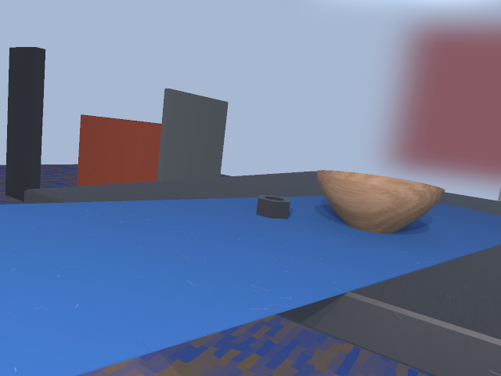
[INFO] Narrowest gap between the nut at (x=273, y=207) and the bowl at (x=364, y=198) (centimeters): 3.3
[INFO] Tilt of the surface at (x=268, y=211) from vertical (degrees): 0
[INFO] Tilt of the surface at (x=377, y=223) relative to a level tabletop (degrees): 44
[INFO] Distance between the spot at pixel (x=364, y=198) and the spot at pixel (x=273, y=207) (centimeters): 8.6
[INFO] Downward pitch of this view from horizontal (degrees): 8
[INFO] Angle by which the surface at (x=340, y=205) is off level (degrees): 49
